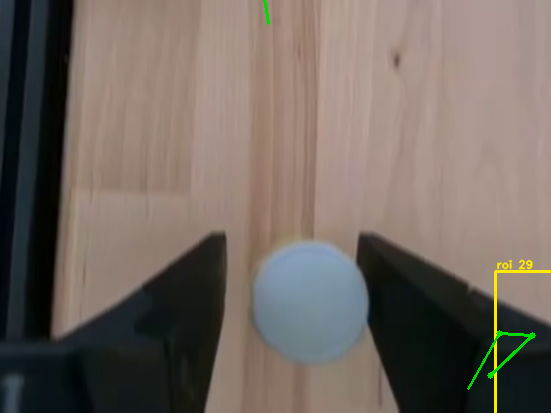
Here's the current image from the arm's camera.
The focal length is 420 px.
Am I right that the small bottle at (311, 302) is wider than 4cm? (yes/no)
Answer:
No
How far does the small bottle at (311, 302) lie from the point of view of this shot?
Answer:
About 9.1cm
